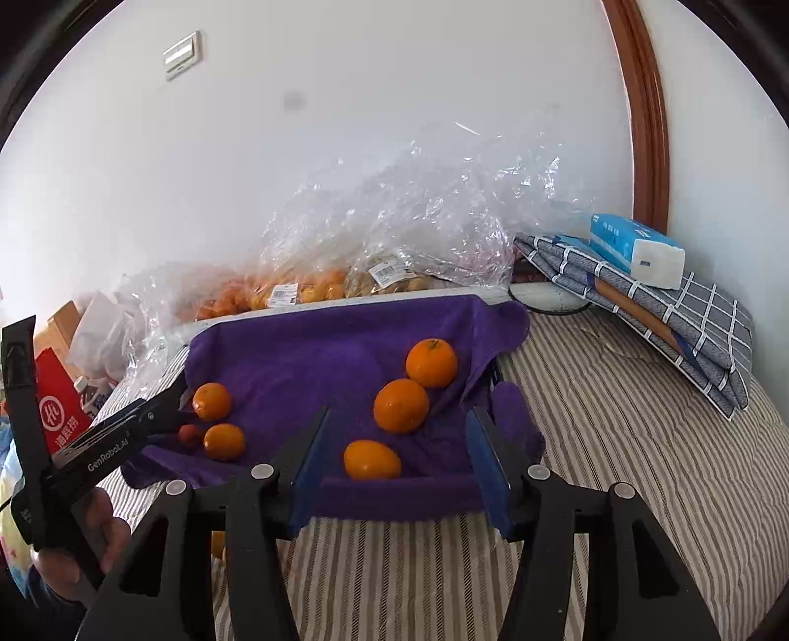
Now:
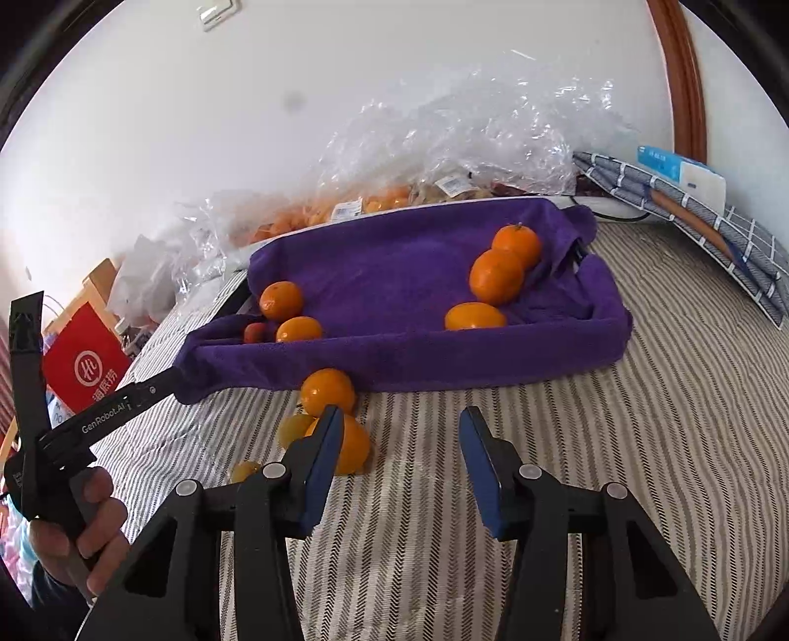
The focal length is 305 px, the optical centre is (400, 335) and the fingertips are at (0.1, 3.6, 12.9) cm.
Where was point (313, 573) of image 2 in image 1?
out of view
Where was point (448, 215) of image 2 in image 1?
[374, 316]
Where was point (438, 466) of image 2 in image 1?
[331, 589]
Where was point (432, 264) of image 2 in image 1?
[351, 373]
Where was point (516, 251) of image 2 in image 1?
[426, 376]
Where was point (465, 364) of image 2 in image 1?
[359, 508]
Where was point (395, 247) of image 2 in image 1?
[320, 349]
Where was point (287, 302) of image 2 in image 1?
[215, 407]
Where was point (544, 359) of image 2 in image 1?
[429, 506]
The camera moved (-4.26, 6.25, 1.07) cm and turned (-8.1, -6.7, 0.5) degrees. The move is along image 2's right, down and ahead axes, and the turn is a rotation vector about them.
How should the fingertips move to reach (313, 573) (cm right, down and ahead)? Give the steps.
Match in image 1: out of view, so can't triangulate
Depth ≈ 11.0 cm
Right of the camera ≈ -4.2 cm
Down from the camera ≈ 11.6 cm
From the fingertips = (right, down, depth) - fingertips = (-4.2, 11.6, 11.0) - (0.1, 3.6, 12.9) = (-4.3, 8.0, -1.9) cm
Between the fingers? no
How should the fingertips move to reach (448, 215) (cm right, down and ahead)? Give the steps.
Match in image 1: (374, 316)
Lens distortion: too large to triangulate
Depth ≈ 30.8 cm
Right of the camera ≈ 5.2 cm
Down from the camera ≈ -12.9 cm
From the fingertips = (right, down, depth) - fingertips = (5.2, -12.9, 30.8) - (0.1, 3.6, 12.9) = (5.1, -16.5, 17.9) cm
Between the fingers? no
